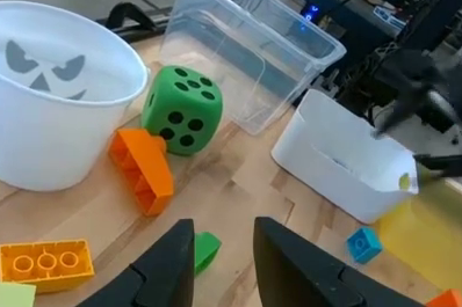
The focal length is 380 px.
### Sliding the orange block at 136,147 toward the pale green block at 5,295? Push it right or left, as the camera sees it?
left

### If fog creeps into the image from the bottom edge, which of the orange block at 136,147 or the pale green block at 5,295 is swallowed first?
the pale green block

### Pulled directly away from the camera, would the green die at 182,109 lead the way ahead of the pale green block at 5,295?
yes

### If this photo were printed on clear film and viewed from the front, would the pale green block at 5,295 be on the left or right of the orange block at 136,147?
left

